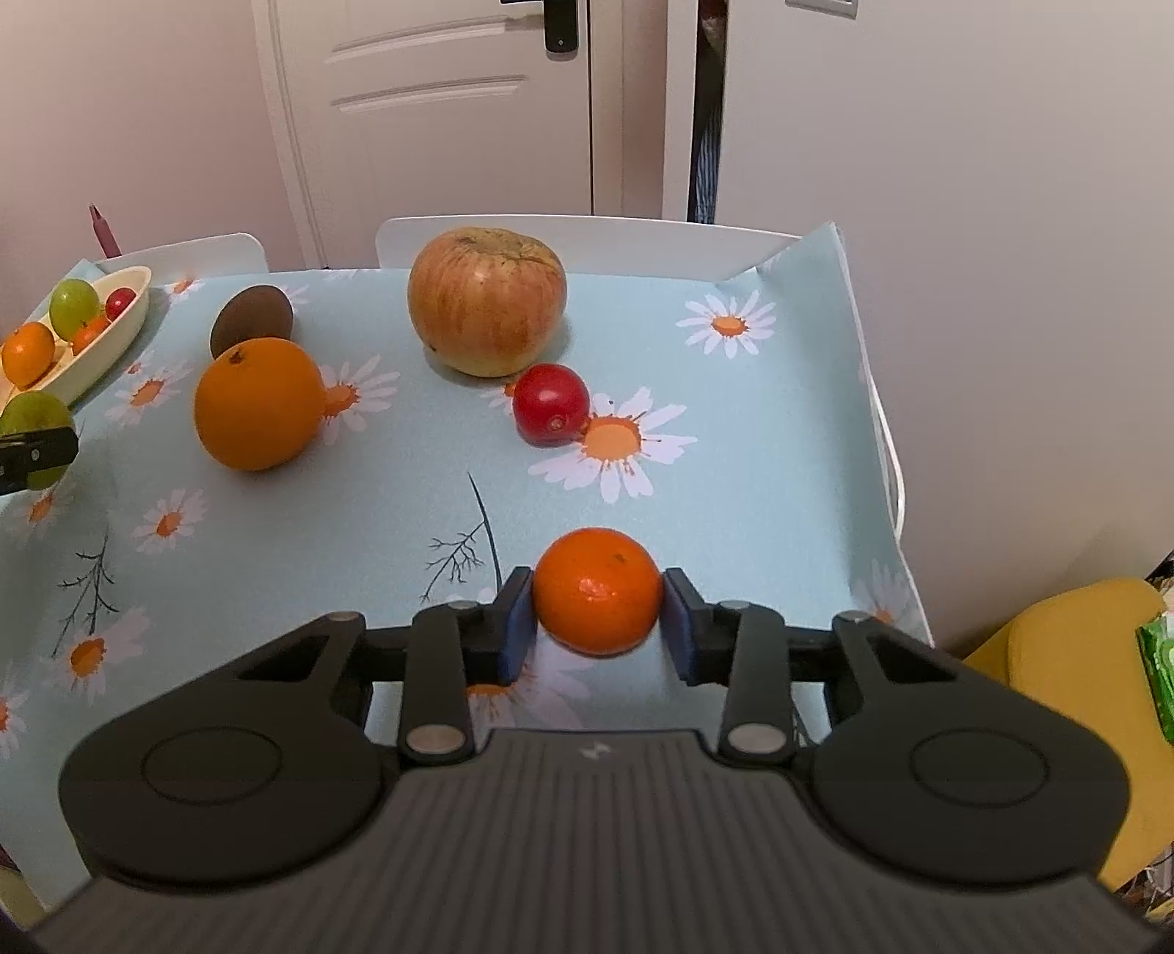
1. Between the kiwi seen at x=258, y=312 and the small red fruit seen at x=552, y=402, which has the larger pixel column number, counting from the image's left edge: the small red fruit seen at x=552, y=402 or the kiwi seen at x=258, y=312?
the small red fruit
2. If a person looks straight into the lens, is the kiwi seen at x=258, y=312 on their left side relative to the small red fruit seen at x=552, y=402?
no
